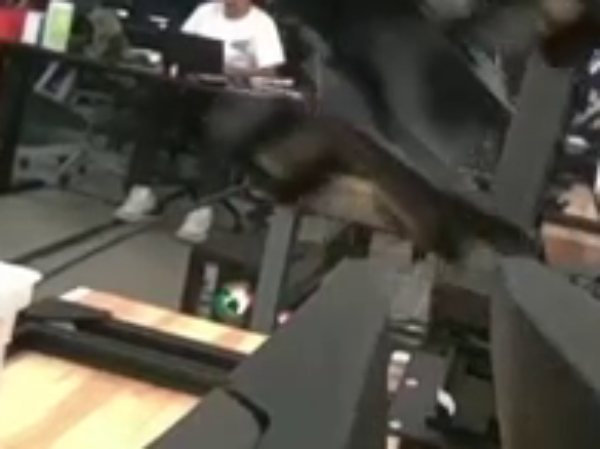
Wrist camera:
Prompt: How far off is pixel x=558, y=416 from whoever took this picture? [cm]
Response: 8.2 cm from the camera.

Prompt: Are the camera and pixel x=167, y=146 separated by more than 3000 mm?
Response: Yes.

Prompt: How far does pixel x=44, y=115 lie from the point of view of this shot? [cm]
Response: Pixel x=44, y=115 sits about 455.5 cm away.

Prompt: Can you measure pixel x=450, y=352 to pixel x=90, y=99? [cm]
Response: Roughly 391.2 cm.

